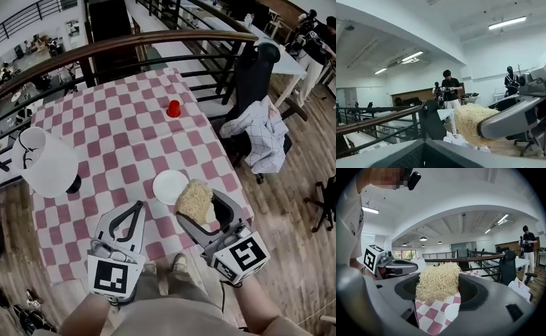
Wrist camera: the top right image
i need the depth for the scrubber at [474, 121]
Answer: Approx. 0.14 m.
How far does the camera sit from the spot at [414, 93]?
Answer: Approx. 5.71 m.
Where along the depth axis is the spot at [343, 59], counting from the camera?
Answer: Approx. 4.01 m.
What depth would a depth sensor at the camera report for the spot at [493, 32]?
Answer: Approx. 4.20 m.
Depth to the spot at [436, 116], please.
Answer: Approx. 1.43 m.
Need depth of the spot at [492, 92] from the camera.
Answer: Approx. 4.56 m.
